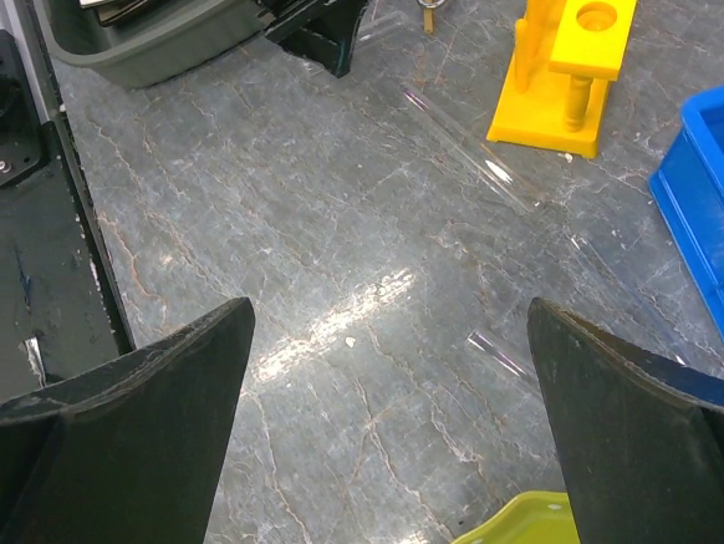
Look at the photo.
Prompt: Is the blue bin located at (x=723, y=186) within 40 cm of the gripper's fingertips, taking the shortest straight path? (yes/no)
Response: yes

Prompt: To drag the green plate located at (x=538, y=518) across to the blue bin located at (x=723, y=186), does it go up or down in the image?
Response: up

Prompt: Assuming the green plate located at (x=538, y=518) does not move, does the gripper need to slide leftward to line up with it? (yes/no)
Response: no

